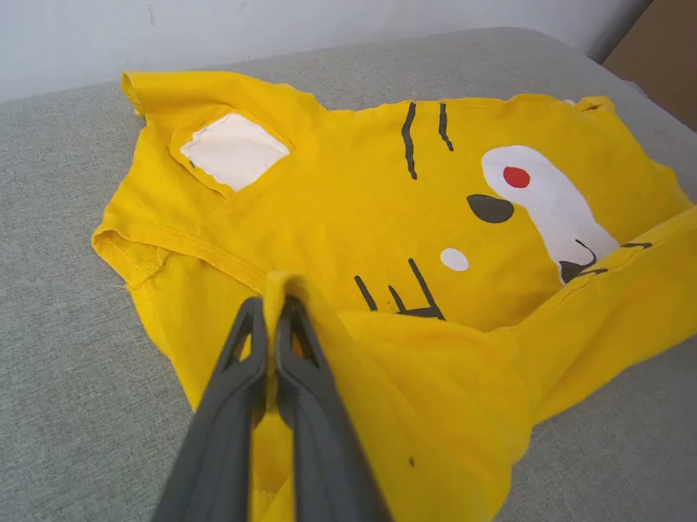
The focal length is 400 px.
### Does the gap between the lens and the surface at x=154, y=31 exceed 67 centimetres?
No.

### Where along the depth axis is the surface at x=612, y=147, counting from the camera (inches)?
The camera is 14.6 inches from the surface at x=612, y=147.

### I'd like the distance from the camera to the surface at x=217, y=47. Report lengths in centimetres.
I'd estimate 46.3 centimetres.

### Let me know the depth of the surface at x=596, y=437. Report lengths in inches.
9.4 inches or so.

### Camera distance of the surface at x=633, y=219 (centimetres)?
I'd estimate 33.3 centimetres.

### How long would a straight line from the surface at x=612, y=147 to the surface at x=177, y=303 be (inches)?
About 14.9 inches apart.

